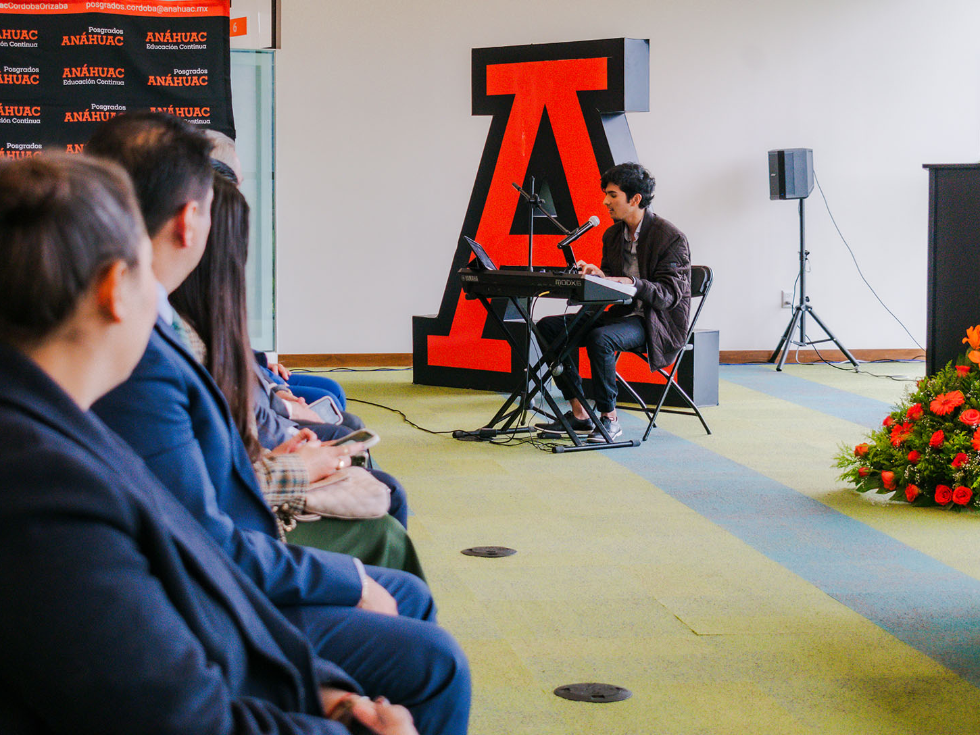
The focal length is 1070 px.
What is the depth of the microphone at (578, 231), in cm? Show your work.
Opposite edges: (557, 246), (598, 218)
Physical size across the view ≈ 24.5 cm
Size in pixels = √((598 - 557)² + (246 - 218)²) = 50 px
Distance from the camera = focal length · physical size / size in pixels = 1070 · 24.5 / 50 = 524.3 cm
